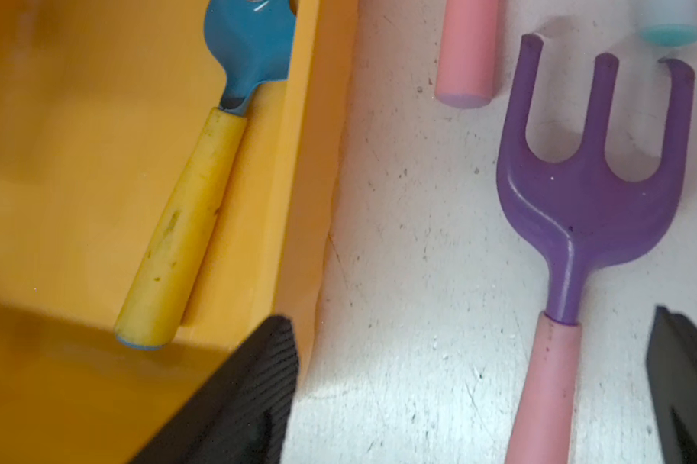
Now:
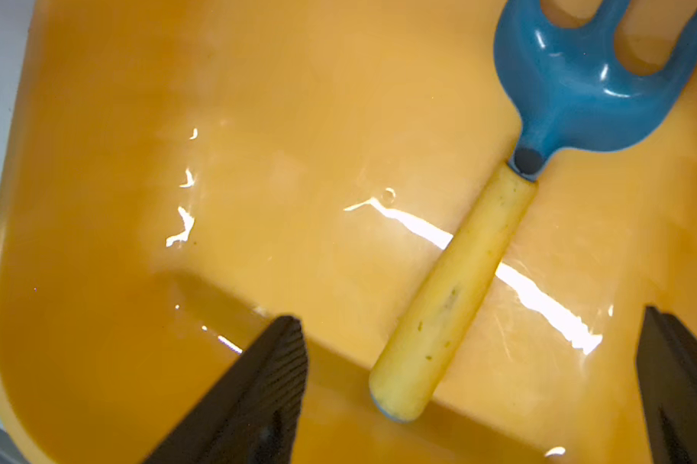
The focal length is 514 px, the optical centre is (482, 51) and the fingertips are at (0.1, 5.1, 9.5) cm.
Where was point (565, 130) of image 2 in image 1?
[266, 72]
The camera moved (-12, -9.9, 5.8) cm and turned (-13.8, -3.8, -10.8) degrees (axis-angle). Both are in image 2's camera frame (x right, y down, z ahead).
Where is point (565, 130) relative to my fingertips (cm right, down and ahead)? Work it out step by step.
Same point in image 1: (266, 72)
Lens distortion: small
With the camera's turn undone = (266, 72) rotated by (13.8, 3.8, 10.8) degrees = (311, -90)
Shift in x = 311 - 565 = -254 px
Pixels from centre = 311 - 482 = -171 px
Depth = (focal length × move right - pixels from centre × move ahead) / shift = (514 × (-12) - (-171) × 5.8) / (-254) = (-6168 - (-991.8)) / (-254) = -5176.2 / (-254) = 20.4 cm
Right of the camera ≈ 3.3 cm
Down from the camera ≈ 2.9 cm
Offset = (right, down, depth) - fingertips = (3.3, 2.9, 20.4) - (0.1, 5.1, 9.5) = (3.2, -2.2, 10.9) cm
Between the fingers? no
